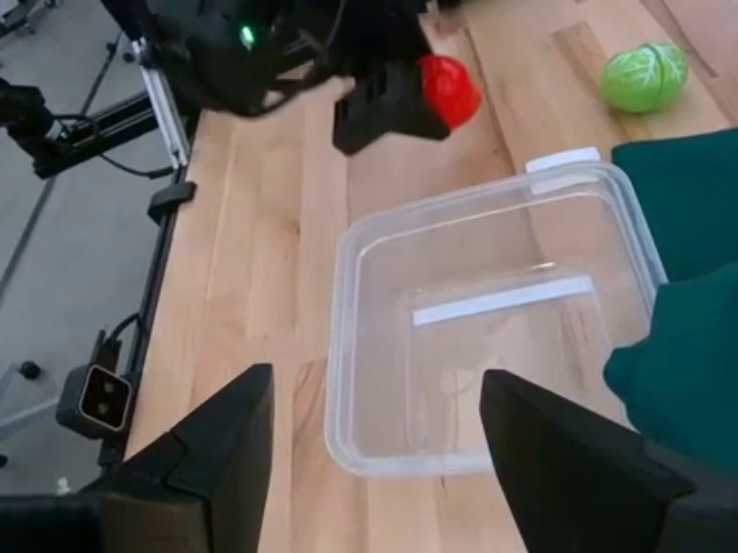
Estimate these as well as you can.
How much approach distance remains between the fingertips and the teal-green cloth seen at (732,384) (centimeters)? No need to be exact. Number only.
7

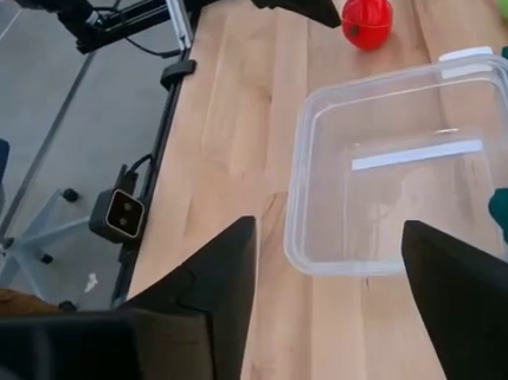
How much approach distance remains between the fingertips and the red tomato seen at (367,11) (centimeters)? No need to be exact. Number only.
35

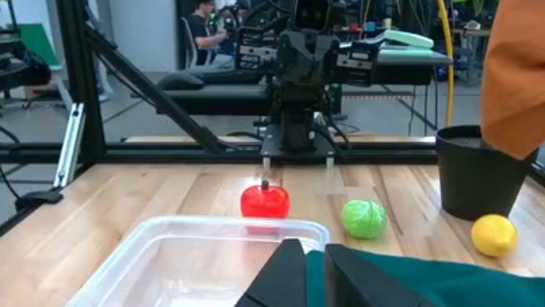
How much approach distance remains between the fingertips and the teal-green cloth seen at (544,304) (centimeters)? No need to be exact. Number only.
22

